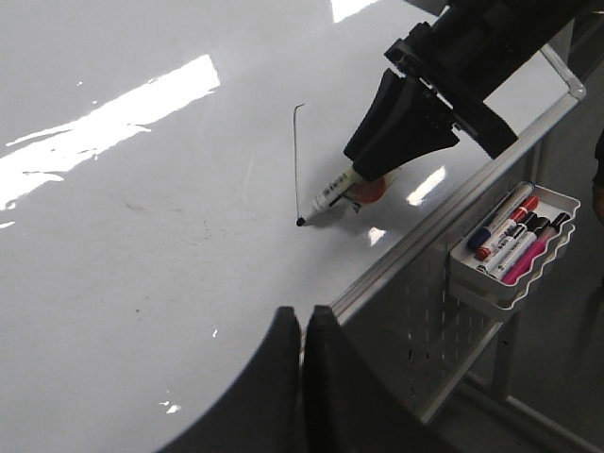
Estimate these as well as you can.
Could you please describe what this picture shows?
A black gripper is over a white board with a short vertical line drawn on it, and a small white container of markers sits off to the right.
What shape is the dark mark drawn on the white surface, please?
A nearly straight line
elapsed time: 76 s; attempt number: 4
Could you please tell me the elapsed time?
76 s
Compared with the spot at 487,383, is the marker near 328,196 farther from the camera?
Nope
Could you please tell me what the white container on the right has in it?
There are several markers in the white container.
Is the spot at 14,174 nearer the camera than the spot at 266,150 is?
Yep
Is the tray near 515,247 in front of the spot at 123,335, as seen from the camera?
Nope
